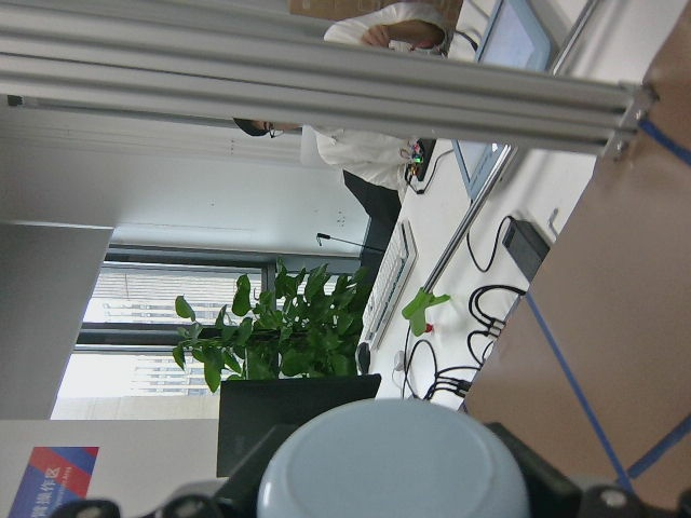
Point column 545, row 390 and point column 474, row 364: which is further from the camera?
point column 474, row 364
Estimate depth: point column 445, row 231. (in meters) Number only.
1.076
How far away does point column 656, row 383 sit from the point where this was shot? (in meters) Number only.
0.428
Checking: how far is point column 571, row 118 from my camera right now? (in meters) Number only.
0.450
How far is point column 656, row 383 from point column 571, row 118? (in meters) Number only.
0.244
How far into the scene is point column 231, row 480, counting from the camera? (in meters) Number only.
0.116
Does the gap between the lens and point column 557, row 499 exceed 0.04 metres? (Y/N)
Y.
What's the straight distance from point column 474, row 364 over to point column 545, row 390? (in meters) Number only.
0.292
